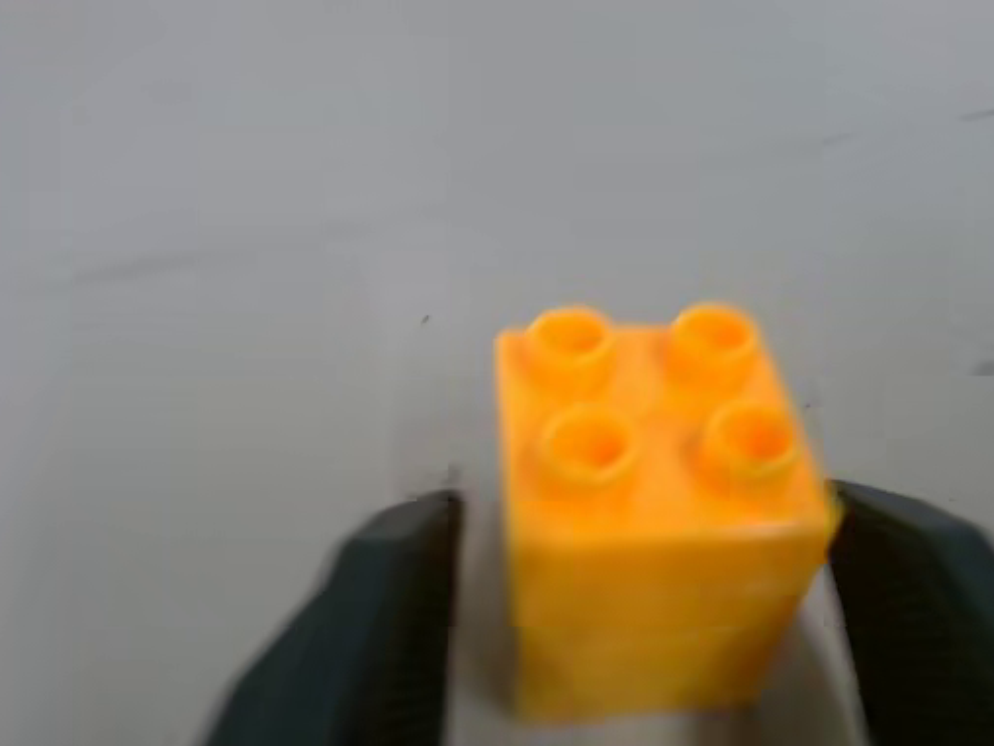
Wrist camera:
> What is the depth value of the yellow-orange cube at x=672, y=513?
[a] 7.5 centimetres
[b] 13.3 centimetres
a
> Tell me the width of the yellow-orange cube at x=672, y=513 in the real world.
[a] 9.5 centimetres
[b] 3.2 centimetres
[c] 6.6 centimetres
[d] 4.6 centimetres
b
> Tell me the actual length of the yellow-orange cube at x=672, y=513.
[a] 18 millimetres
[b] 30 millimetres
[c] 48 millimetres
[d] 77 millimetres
c
